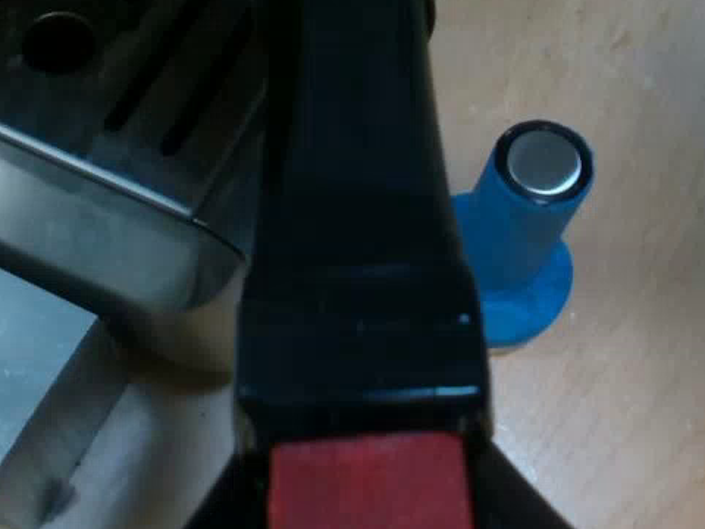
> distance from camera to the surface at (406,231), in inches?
3.9
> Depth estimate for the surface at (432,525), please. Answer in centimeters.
8.5
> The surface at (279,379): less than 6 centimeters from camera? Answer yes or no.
No.
